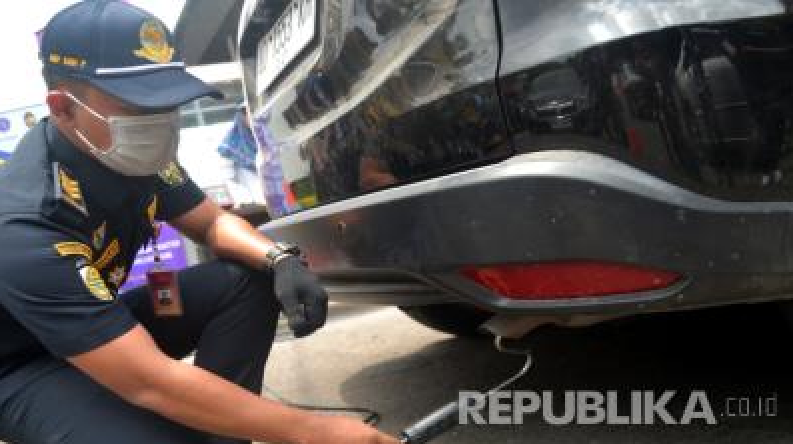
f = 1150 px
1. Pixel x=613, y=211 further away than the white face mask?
No
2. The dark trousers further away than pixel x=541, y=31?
Yes
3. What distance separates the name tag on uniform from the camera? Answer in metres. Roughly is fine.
1.7 metres
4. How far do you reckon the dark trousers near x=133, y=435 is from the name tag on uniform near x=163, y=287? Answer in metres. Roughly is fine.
0.3 metres
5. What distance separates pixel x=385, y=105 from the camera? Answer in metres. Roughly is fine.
1.5 metres
